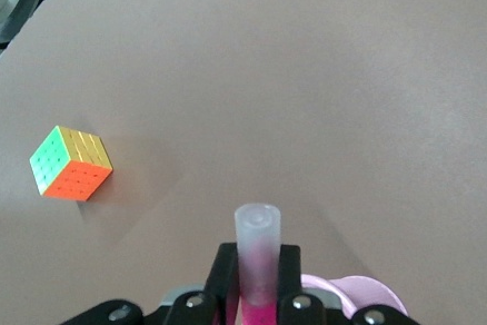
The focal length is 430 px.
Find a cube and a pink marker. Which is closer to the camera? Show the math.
Cube: pixel (71, 165), depth ≈ 48.4 cm
Pink marker: pixel (256, 219), depth ≈ 14.4 cm
Comparison: 14.4 < 48.4
Closer: pink marker
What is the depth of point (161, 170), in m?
0.484
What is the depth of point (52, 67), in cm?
66.0
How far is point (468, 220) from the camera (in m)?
0.313
